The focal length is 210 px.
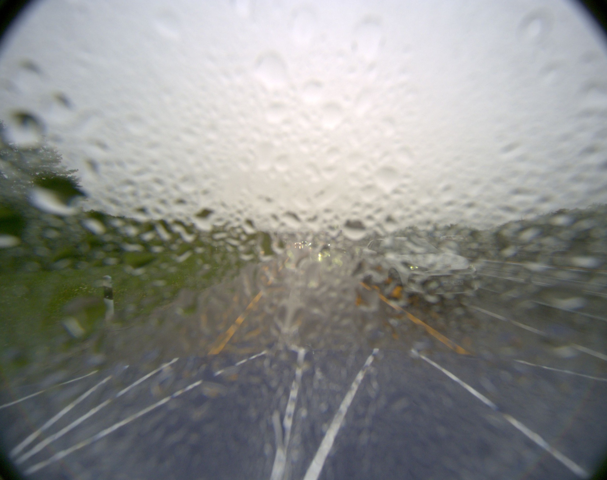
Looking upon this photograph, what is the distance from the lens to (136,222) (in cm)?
4205

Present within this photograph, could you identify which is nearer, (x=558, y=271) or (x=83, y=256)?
(x=558, y=271)

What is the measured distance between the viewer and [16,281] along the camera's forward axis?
1099cm

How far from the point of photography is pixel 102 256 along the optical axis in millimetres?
16515

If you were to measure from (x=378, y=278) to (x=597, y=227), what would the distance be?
1668 inches

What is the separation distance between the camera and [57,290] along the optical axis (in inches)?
328

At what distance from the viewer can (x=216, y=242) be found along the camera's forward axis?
5081cm

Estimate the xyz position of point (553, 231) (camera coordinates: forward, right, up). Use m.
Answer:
(34.78, 40.63, 1.73)

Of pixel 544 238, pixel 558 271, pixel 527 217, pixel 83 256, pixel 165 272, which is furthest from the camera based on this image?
pixel 527 217

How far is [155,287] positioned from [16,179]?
16.1m

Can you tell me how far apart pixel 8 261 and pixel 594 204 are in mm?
64419

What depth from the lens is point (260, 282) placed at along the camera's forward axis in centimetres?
897

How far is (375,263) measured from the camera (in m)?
7.10

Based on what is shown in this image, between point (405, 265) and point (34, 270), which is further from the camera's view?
point (34, 270)

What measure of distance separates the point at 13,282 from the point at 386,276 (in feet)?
59.0

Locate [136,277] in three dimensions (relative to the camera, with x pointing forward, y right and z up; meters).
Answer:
(10.90, -8.61, -1.80)

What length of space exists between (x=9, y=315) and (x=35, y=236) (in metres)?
12.2

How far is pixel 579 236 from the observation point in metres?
31.1

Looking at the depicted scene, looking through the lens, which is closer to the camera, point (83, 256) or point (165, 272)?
point (165, 272)

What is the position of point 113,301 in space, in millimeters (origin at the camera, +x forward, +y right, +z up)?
(6752, -6045, -1854)

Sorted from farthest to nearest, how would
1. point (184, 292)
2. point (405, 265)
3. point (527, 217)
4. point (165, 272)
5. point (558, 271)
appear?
point (527, 217), point (165, 272), point (558, 271), point (184, 292), point (405, 265)

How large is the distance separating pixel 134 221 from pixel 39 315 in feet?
147

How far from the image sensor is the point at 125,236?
58.4 ft
